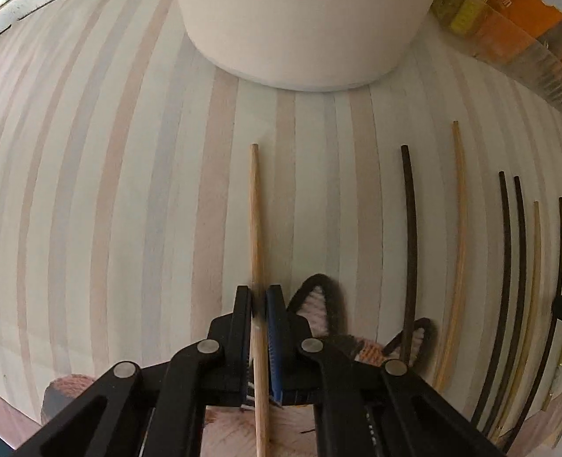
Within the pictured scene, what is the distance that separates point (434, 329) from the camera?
124 mm

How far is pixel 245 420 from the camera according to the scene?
0.369 feet

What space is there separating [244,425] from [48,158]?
0.200m

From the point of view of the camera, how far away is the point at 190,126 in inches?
5.09

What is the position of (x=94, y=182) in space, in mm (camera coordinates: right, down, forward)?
(-103, -26, 122)

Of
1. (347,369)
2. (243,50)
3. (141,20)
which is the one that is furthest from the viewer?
(141,20)

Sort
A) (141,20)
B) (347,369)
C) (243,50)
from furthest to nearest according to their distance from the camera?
(141,20) > (243,50) > (347,369)

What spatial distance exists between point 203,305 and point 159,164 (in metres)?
0.075

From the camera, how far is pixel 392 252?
12.8cm

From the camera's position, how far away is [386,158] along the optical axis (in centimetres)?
13.4

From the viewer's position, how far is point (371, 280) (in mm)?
125

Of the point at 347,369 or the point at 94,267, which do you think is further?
the point at 94,267

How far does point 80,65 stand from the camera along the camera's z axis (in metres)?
0.131

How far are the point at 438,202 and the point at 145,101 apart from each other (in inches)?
6.99

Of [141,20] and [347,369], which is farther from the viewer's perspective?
[141,20]

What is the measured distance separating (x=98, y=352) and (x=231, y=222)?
105mm

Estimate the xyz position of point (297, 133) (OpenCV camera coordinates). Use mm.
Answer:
(9, -48, 132)

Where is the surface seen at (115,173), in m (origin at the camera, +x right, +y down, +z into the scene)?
(-0.089, -0.030, 0.123)

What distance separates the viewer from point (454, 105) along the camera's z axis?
14.3 centimetres

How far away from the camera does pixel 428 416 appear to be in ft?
0.162

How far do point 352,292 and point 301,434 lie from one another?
8.3 centimetres

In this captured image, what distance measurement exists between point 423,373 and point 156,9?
30.9 cm
